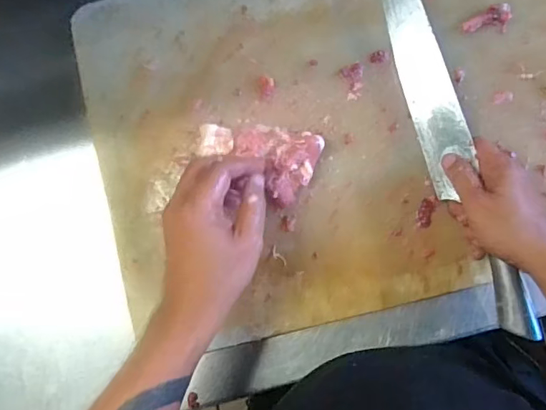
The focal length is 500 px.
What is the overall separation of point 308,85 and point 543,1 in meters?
0.242

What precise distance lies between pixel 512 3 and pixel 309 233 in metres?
0.294

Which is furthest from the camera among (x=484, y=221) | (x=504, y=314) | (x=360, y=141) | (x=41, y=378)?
(x=41, y=378)

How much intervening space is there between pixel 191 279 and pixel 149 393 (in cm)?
8.3

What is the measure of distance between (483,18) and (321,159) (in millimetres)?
205

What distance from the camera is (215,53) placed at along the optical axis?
496 mm

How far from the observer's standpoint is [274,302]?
473 millimetres

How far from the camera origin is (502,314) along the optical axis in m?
0.422

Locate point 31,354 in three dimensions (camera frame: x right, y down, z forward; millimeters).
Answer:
(-223, 141, 519)

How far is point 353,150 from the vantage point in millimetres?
470

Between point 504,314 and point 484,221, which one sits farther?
point 504,314

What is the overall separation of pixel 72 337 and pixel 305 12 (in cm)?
38.1

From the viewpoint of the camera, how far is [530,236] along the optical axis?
0.362m

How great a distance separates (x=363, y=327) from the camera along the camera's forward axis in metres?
0.474

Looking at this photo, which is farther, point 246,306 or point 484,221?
point 246,306

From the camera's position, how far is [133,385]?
14.76 inches

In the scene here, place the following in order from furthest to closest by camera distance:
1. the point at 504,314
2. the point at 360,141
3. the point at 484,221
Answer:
the point at 360,141 → the point at 504,314 → the point at 484,221

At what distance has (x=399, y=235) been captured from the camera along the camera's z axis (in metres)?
0.462

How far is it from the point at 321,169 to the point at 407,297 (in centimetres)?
14.5

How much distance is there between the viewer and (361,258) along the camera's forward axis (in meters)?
0.462

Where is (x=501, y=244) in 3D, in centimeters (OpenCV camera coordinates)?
(18.0, 3.1, 37.5)

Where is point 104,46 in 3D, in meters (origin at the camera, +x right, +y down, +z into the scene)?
(-0.157, -0.152, 0.512)

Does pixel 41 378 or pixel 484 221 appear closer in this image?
pixel 484 221
